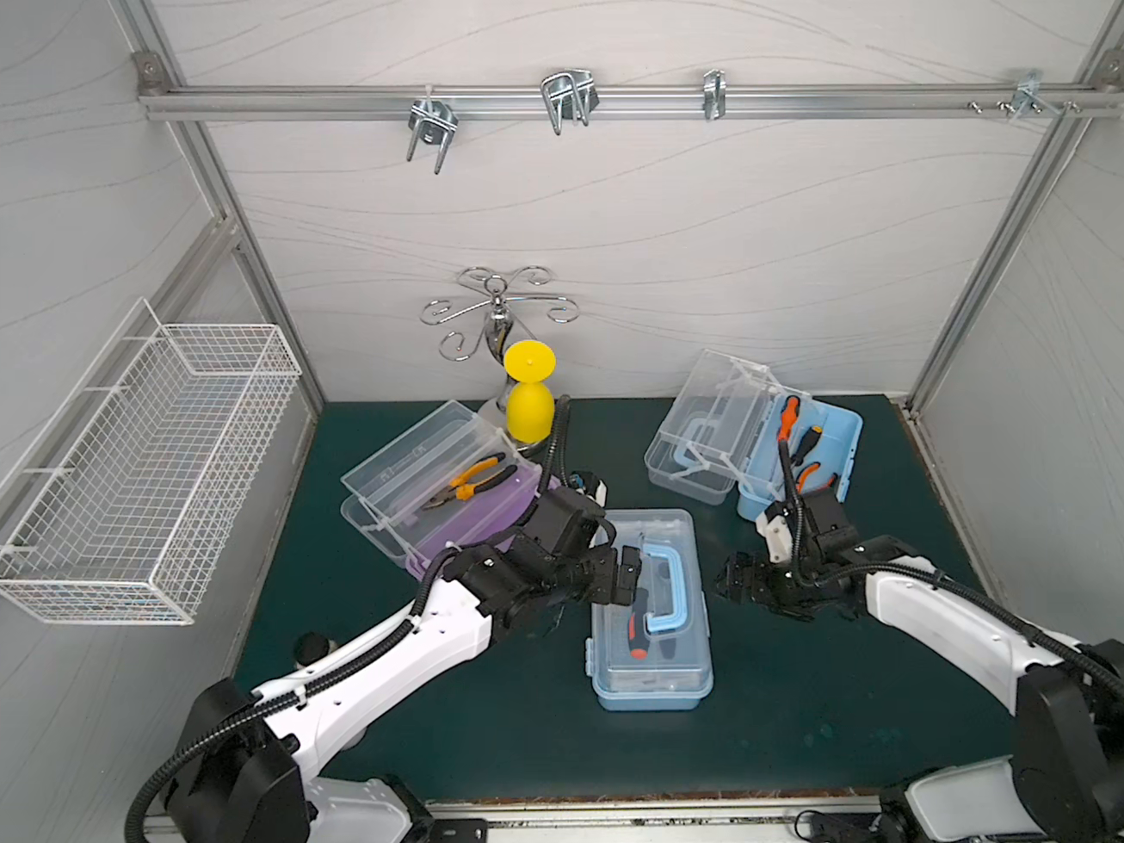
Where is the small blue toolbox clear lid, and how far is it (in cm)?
(708, 444), 103.9 cm
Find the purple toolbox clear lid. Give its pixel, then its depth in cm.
(452, 466), 99.8 cm
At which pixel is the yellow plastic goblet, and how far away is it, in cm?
(531, 406), 98.4 cm
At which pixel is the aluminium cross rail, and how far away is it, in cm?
(161, 101), 78.3 cm
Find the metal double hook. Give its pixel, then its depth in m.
(571, 96), 0.784 m
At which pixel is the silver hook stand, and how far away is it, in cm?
(490, 320), 96.6 cm
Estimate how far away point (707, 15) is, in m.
0.770
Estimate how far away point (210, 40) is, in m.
0.787
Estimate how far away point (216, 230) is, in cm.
91.9
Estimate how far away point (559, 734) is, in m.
0.846
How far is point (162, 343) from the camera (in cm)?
76.8
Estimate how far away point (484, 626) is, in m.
0.529
